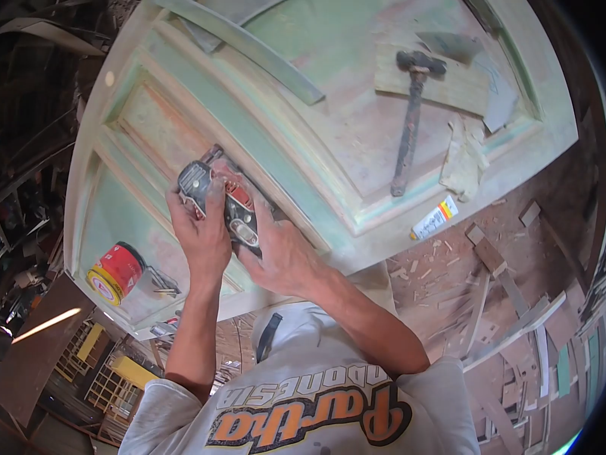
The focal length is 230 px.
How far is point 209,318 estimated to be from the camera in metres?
0.312

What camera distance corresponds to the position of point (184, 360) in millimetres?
300

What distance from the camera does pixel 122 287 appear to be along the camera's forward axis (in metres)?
0.526

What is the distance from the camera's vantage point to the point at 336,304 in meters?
0.300

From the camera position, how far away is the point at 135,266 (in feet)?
1.905

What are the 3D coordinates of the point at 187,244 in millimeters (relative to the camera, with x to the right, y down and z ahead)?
(-149, 22, 276)

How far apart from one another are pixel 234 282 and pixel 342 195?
14.21 inches

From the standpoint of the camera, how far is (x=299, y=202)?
43.4cm

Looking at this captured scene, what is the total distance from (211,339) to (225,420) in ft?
0.506

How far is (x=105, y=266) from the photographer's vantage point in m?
0.499

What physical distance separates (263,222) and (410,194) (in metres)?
0.274

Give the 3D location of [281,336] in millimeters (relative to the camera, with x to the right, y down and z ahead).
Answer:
(-50, 268, 532)

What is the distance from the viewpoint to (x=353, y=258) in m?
0.496

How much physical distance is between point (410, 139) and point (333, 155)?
0.135m

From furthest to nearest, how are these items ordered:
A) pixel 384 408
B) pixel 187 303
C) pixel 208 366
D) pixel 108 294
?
pixel 108 294, pixel 208 366, pixel 187 303, pixel 384 408

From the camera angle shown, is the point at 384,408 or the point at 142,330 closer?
the point at 384,408

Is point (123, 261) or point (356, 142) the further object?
point (123, 261)

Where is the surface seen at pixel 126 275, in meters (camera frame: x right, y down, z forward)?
(-0.532, 0.144, 0.547)

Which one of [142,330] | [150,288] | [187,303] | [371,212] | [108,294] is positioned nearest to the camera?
[187,303]

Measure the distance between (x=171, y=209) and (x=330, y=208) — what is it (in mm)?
278

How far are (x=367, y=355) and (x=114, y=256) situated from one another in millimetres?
725

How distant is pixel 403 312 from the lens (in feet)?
5.787
